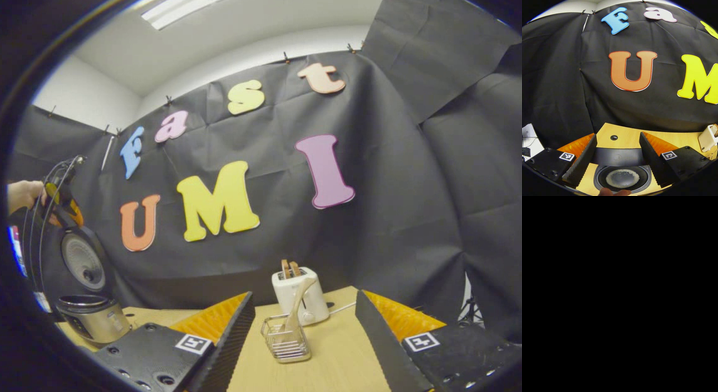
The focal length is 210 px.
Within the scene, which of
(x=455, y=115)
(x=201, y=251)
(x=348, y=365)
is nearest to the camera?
(x=348, y=365)

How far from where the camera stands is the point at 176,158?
3.232 feet

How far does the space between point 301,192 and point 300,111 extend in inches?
16.94

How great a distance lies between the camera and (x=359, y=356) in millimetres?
222

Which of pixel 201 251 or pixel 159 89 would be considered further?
pixel 159 89

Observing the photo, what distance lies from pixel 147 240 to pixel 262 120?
84.0 cm

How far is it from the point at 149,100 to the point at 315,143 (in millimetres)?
1745

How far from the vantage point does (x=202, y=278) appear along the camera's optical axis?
0.76 meters

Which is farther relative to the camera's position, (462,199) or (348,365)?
(462,199)

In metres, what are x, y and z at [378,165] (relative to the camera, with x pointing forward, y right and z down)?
(0.671, 0.427, -0.139)

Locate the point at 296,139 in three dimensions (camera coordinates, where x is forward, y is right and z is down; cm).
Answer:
(79.3, 13.4, -26.1)

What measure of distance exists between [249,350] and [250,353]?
0.01 meters

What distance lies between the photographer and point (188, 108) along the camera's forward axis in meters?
1.08

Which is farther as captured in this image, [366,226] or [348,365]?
[366,226]

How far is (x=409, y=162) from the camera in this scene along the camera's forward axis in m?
0.60

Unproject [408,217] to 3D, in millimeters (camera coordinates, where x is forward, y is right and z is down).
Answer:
(582, 510, 72)

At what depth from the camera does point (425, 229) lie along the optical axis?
1.771 feet

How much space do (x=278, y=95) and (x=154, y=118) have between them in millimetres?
848

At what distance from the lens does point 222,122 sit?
3.155 feet

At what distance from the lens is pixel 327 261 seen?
675 mm

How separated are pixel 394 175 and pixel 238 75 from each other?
41.23 inches

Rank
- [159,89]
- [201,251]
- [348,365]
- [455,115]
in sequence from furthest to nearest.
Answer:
[159,89] → [201,251] → [455,115] → [348,365]

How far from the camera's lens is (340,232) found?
0.68 meters
